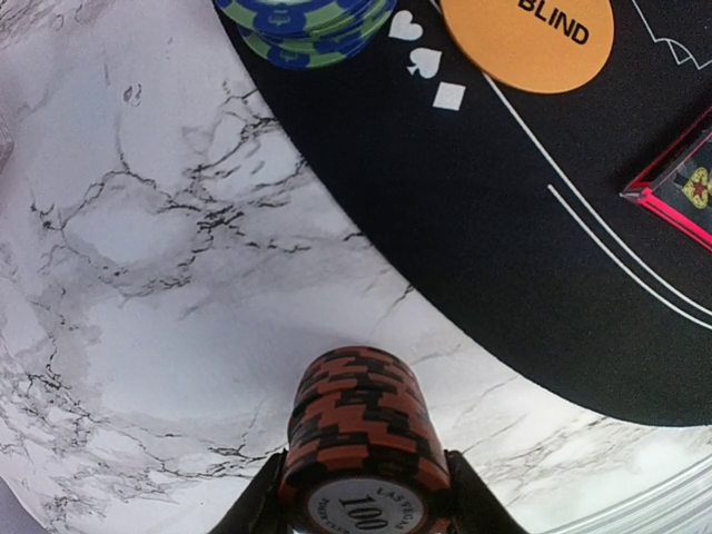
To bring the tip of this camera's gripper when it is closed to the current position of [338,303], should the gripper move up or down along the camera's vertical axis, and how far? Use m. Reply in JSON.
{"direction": "up", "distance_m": 0.045}

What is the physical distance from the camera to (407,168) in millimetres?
92

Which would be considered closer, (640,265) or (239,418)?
(640,265)

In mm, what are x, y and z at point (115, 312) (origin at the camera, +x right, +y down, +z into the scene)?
(-89, 13, 115)

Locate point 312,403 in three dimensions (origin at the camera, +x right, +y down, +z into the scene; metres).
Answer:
(-0.013, 0.033, 0.091)

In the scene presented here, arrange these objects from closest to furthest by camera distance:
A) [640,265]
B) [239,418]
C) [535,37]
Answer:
[535,37]
[640,265]
[239,418]

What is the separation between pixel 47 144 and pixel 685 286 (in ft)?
0.752

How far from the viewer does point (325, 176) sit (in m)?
0.094

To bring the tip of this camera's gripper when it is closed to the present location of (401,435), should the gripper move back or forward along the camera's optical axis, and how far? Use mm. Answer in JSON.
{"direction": "back", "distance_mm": 17}

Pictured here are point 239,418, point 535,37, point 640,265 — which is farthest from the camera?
point 239,418

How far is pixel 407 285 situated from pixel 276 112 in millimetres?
59

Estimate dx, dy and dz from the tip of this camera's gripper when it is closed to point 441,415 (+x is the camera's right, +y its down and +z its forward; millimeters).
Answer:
(25, -6, 26)

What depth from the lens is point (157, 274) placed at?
10.9 centimetres

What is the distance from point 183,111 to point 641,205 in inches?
5.27

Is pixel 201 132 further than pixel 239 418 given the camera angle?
No

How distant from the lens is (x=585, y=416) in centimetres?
11.7

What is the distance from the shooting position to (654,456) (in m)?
0.125

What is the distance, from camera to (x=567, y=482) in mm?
129

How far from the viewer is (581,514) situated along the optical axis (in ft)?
0.452

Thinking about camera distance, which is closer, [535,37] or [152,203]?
[535,37]

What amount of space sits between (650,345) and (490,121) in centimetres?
9.5

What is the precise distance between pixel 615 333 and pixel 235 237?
4.83 inches

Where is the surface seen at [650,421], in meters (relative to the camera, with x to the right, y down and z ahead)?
(0.117, 0.060, 0.115)

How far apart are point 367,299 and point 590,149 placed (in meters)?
0.076

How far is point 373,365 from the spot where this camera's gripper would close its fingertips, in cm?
2.9

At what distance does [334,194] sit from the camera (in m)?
0.096

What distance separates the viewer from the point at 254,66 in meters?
0.086
